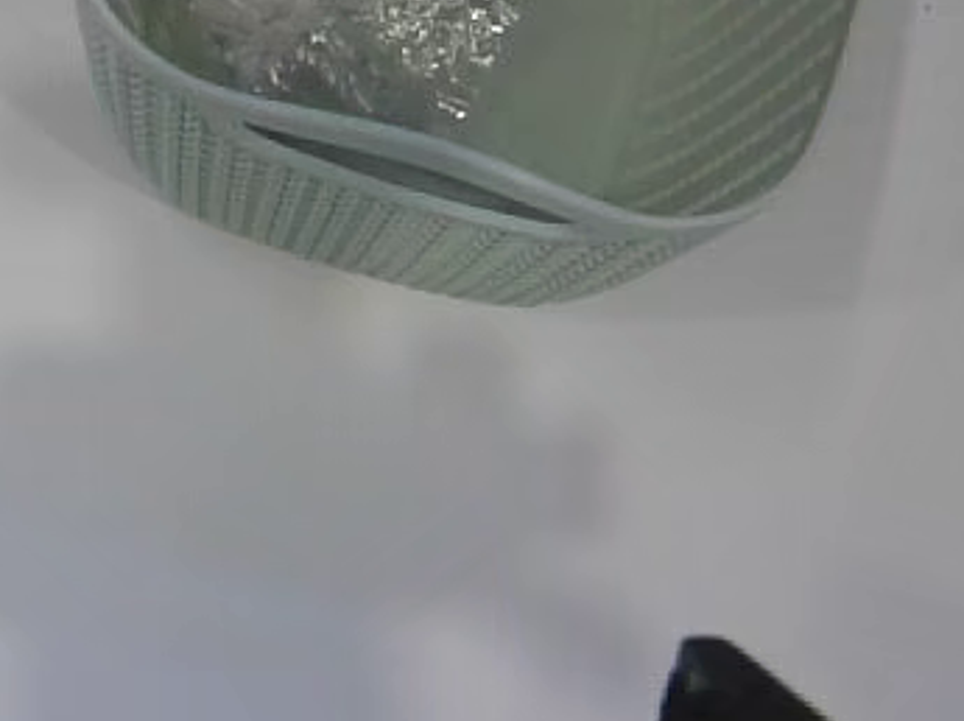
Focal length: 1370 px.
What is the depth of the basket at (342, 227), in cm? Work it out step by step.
Actual size ≈ 14.5 cm
Opposite edges: (85, 41), (845, 41)
Size in the image = 845 - 85 = 760 px
Distance from the camera = focal length · actual size / size in the image = 1370 · 14.5 / 760 = 26.1 cm
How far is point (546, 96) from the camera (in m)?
0.349
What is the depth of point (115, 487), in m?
0.311
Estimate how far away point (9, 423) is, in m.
0.311
